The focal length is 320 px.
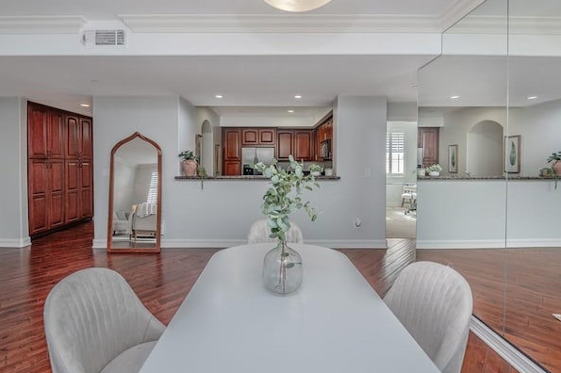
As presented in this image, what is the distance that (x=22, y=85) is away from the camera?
391cm

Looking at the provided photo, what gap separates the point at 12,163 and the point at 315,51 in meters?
4.72

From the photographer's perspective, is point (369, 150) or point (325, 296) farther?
point (369, 150)

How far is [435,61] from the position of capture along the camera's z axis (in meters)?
3.11

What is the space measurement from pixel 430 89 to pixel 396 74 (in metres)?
0.40

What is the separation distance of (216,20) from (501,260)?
3.15m

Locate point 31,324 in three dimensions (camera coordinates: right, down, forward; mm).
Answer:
(-1899, 1054, 2361)

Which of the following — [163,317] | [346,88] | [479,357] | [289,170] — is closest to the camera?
[289,170]

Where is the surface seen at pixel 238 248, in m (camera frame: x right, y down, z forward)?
(-0.27, 0.39, 1.99)

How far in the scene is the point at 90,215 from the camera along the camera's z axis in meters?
6.58

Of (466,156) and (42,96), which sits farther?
(42,96)

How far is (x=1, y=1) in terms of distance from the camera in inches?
96.8

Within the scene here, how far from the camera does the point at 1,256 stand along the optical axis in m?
4.13

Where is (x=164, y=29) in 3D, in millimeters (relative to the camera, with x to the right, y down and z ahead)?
(-1048, -1414, 2855)

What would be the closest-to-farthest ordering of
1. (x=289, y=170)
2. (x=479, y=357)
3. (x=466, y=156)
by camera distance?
(x=289, y=170) < (x=479, y=357) < (x=466, y=156)

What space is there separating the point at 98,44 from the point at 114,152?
6.65 feet

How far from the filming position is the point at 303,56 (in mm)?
2976

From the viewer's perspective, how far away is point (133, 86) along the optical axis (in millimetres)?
3973

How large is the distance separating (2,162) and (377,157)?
5.55 metres

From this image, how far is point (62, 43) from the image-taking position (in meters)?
2.88

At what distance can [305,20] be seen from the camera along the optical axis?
2.76m

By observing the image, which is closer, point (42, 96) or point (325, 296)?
point (325, 296)

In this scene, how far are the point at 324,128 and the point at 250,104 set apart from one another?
5.81 feet
